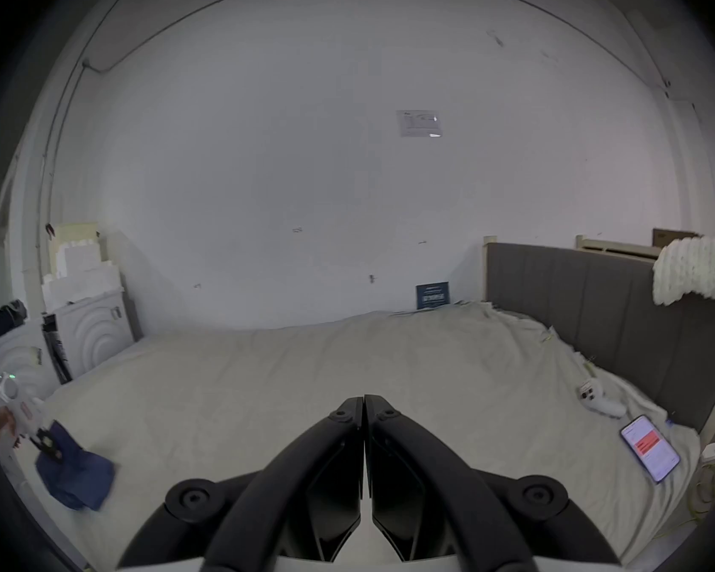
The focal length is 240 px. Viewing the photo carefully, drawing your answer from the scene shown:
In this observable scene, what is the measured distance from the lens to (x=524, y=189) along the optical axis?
1105mm

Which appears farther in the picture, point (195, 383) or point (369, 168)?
point (369, 168)

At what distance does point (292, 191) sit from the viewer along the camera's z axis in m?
1.11

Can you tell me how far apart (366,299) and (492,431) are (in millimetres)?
903

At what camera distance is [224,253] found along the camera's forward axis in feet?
3.79

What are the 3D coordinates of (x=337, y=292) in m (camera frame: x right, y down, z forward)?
(-0.099, 0.033, 1.203)

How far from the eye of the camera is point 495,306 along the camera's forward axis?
985mm

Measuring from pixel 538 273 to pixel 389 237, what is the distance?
69.6 cm

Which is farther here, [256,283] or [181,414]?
[256,283]

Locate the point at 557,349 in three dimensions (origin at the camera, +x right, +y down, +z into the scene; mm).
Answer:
(568, 177, 513)

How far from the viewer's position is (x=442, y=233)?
1.16m

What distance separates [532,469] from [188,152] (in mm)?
1834

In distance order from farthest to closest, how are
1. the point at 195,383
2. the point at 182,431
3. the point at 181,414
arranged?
1. the point at 195,383
2. the point at 181,414
3. the point at 182,431

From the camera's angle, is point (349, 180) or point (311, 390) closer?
point (311, 390)

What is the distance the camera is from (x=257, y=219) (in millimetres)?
1129

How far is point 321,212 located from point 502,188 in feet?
3.24

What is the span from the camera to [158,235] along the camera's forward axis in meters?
1.12

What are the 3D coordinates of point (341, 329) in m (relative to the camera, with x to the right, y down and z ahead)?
(-0.069, 0.185, 1.025)

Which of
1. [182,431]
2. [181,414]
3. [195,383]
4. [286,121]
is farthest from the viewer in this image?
[286,121]

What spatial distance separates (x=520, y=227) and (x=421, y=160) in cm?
67.6

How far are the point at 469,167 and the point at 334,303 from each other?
1.01 meters

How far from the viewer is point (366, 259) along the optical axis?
1.18 meters

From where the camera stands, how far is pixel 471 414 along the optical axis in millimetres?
419
